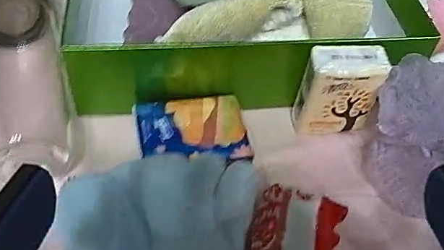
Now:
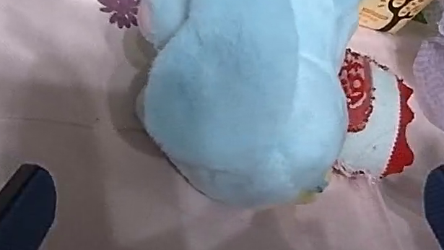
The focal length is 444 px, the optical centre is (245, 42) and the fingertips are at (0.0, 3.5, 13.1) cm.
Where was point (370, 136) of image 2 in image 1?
out of view
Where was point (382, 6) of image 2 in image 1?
[328, 116]
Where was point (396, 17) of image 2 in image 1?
[350, 118]
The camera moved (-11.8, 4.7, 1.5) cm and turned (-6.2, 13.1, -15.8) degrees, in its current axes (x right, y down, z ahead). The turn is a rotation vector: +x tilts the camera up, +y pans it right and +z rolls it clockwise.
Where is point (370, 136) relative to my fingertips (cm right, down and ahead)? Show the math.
Match in image 1: out of view, so can't triangulate
Depth: about 20.2 cm
Right of the camera: about 6.0 cm
Down from the camera: about 4.4 cm
From the fingertips = (right, down, depth) - fingertips = (6.0, 4.4, 20.2) - (0.0, 3.5, 13.1) = (6.0, 0.9, 7.1) cm
Between the fingers? no
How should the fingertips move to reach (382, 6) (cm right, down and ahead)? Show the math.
Match in image 1: (328, 116)
Lens distortion: small
Without the rotation = (328, 116) rotated by (6.2, -13.1, 15.8) degrees = (210, 73)
Parallax in x = 210 - 382 = -172 px
Pixels from centre = 210 - 245 = -35 px
Depth = (focal length * move right - pixels from centre * move ahead) / parallax = (444 * (-11.8) - (-35) * 1.5) / (-172) = (-5239.2 - (-52.5)) / (-172) = -5186.7 / (-172) = 30.2 cm
Right of the camera: about 9.7 cm
Down from the camera: about -2.5 cm
From the fingertips = (right, down, depth) - fingertips = (9.7, -2.5, 30.2) - (0.0, 3.5, 13.1) = (9.7, -6.0, 17.1) cm
Between the fingers? no
